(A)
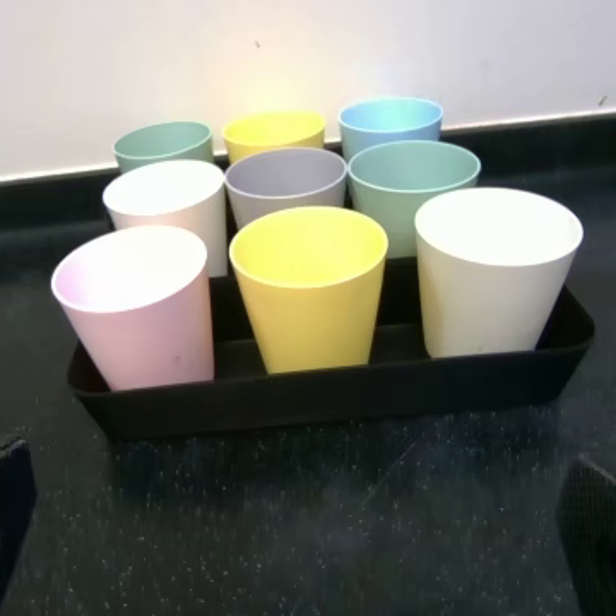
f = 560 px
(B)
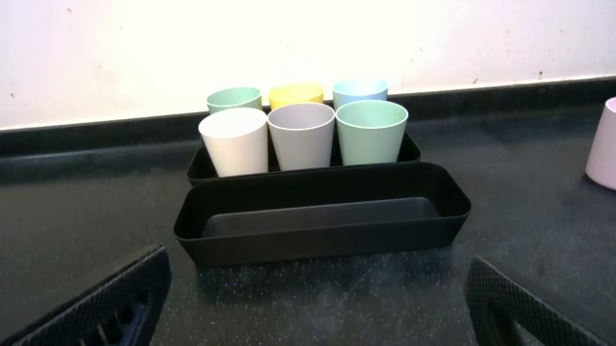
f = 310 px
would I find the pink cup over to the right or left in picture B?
right
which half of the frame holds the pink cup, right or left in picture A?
left
